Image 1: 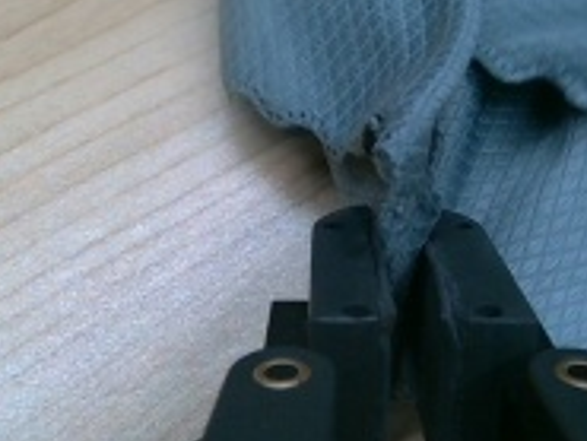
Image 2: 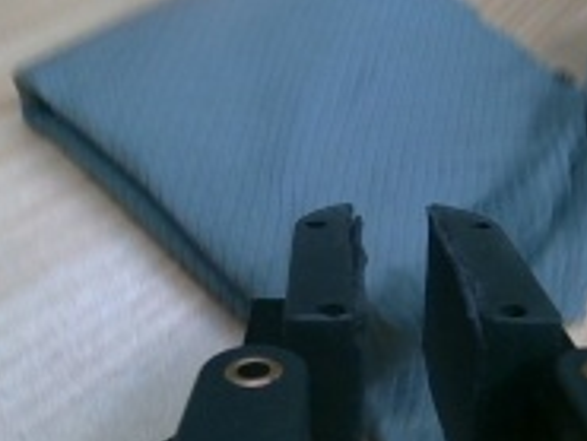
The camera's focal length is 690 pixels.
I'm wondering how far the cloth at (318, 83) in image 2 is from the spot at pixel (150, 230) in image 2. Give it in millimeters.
59
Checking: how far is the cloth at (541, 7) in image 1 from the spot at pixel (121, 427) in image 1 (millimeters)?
92
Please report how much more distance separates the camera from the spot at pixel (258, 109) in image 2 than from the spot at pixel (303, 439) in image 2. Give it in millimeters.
105
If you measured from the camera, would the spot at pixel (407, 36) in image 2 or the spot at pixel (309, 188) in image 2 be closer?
spot at pixel (309, 188) in image 2
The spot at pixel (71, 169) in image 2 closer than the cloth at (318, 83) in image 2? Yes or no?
yes
